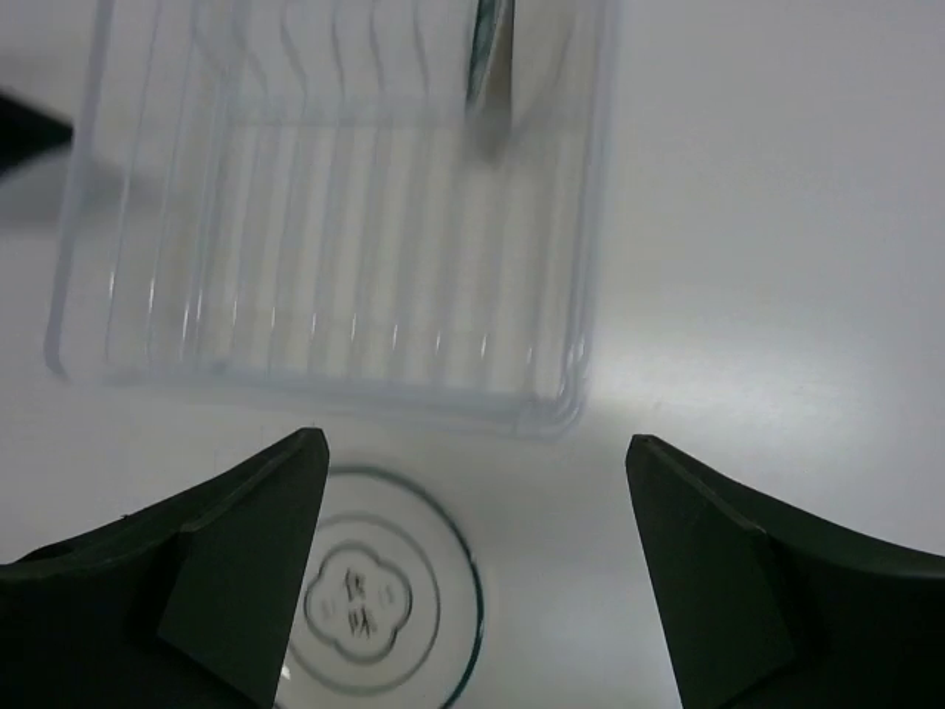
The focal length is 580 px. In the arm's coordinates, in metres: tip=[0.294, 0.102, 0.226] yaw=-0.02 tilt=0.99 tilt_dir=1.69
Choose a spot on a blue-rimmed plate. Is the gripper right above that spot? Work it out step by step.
Blue-rimmed plate: at (389, 613)
Where the gripper would land: (549, 437)
Error right in the image ≈ -0.111 m
Error up in the image ≈ -0.117 m
Image right, in the arm's axes = (cos(yaw), sin(yaw)) = (cos(-0.02), sin(-0.02)) = (1.000, -0.020)
Image up, in the arm's axes = (-sin(yaw), cos(yaw)) = (0.020, 1.000)
Move = error right × image right + error up × image up = -0.111 × (1.000, -0.020) + (-0.117) × (0.020, 1.000) = (-0.113, -0.115) m
Goal = tip + move = (0.294, 0.102) + (-0.113, -0.115) = (0.181, -0.013) m
Length of the move = √((-0.113)² + (-0.115)²) = 0.161 m
Lined up (within 0.02 m)? 0.161 ≥ 0.02, so no
